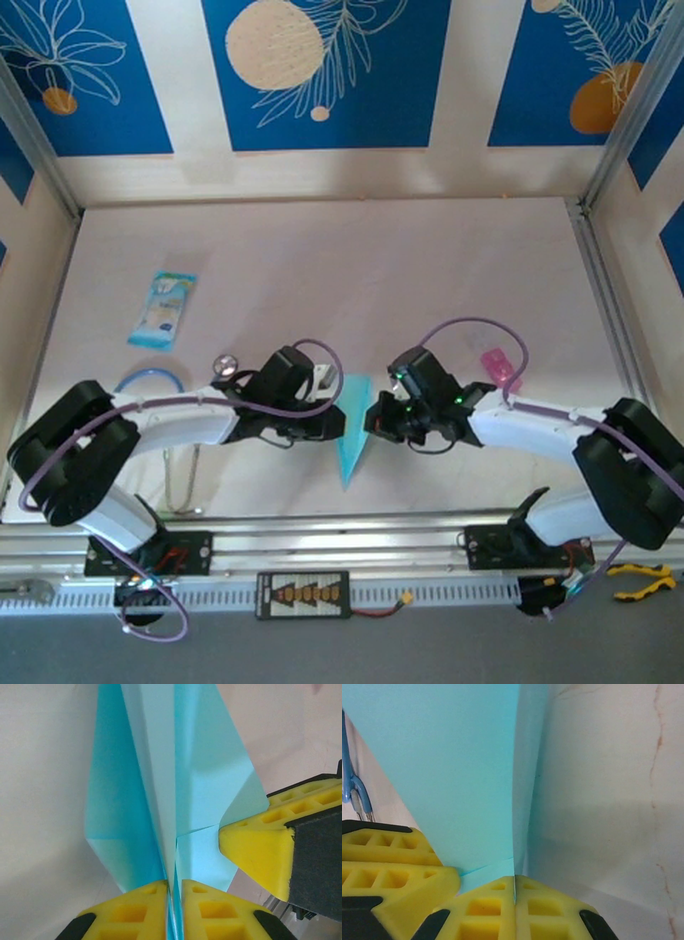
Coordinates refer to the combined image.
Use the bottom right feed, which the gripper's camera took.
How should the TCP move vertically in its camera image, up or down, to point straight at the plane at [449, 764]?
Pointing the TCP at the plane at [449, 764] means moving it in the image up.

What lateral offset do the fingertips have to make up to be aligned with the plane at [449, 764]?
Centering the tool tip on the plane at [449, 764] calls for a sideways translation of 2.9 cm to the left.

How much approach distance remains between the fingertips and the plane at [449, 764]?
Only counting the approach direction, the plane at [449, 764] is forward of the fingertip plane by 2.4 cm.

